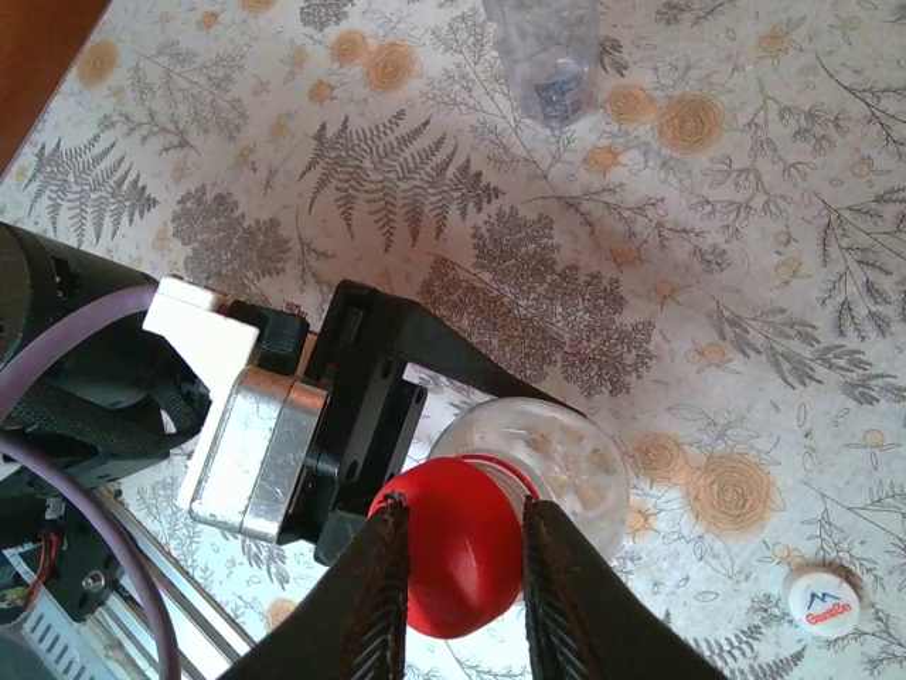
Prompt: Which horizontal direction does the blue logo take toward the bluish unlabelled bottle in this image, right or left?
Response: left

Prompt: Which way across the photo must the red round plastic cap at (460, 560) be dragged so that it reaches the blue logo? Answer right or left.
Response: right

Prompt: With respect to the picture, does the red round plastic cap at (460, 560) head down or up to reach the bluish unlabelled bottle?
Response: up

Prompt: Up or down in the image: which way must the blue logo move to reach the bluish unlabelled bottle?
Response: up

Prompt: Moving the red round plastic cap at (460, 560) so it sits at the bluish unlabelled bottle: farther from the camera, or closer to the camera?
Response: farther

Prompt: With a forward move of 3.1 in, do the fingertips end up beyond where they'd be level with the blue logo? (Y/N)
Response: N.

